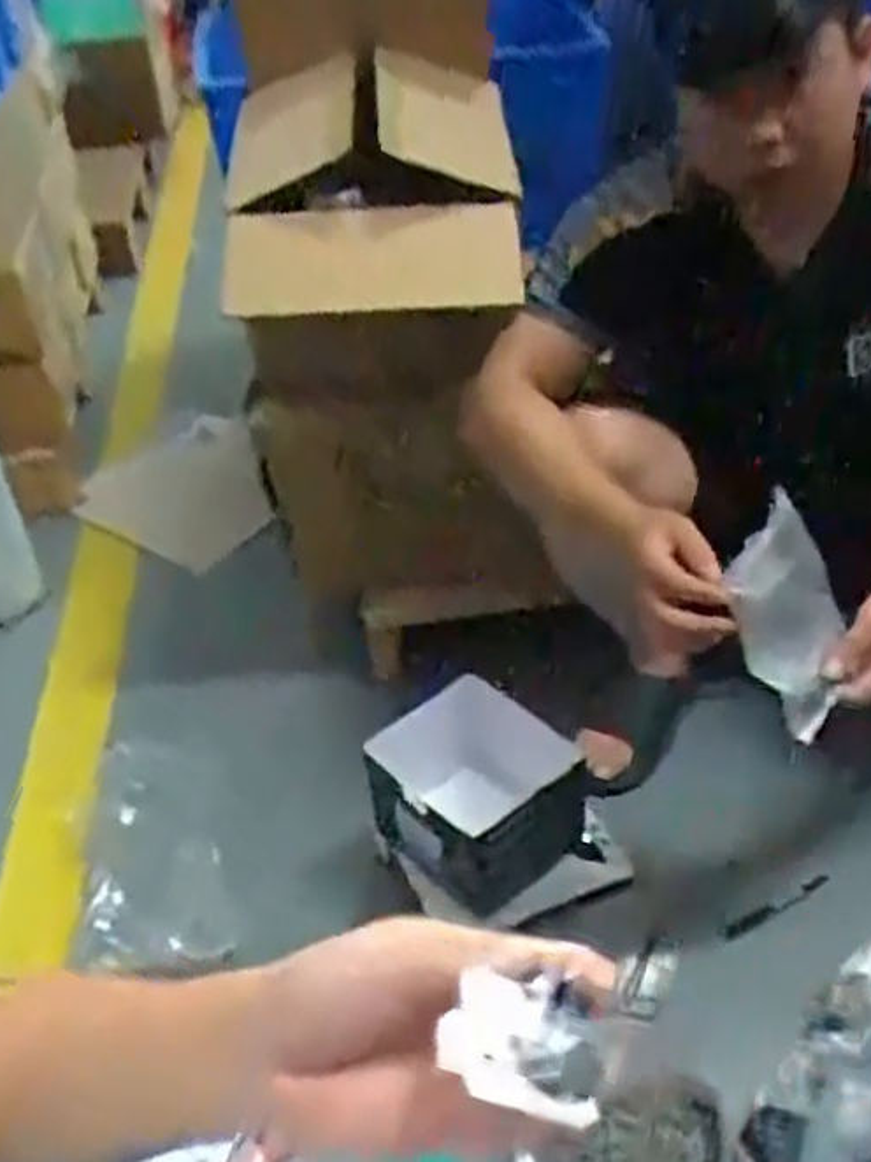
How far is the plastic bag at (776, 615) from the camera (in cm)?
101.8
